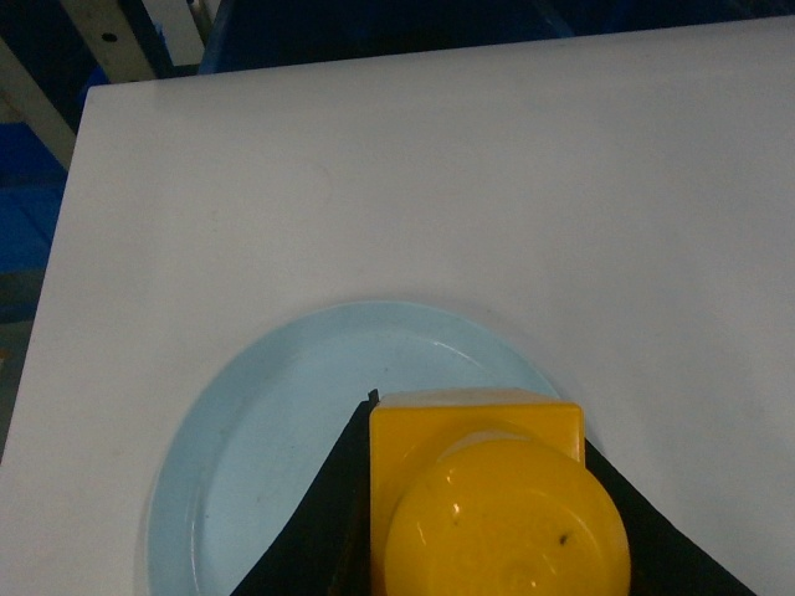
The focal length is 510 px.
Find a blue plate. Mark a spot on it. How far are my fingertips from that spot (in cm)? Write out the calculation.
Where the fingertips would meet: pixel (453, 425), depth: about 10.0 cm
Blue plate: pixel (252, 443), depth: about 22.7 cm
Ahead = object depth - fingertip depth = 22.7 - 10.0 = 12.7 cm
Right of the fingertips: about -7.9 cm
Down from the fingertips: about 3.7 cm
Total distance = sqrt(ahead^2 + right^2 + down^2) = sqrt(12.7^2 + (-7.9)^2 + 3.7^2) = 15.4 cm
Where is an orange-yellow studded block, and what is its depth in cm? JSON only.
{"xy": [487, 503], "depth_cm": 6.0}
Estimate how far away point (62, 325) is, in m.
0.265
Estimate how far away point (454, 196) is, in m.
0.306
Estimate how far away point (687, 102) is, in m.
0.350
